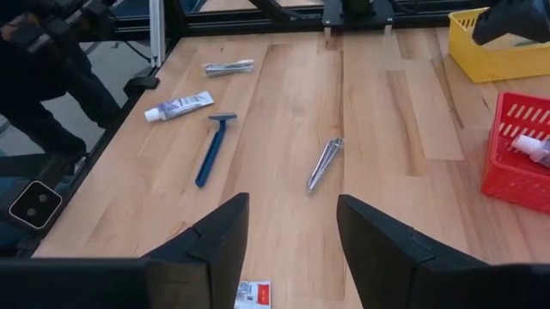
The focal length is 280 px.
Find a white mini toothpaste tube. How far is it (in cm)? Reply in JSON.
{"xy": [168, 110], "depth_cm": 40.9}
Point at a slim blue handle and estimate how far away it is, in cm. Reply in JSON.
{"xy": [207, 166], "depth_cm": 34.5}
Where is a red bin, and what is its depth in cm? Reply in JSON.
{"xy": [516, 178], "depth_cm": 24.4}
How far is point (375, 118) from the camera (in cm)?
37.1
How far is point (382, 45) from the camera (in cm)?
47.6
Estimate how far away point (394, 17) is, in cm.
48.6
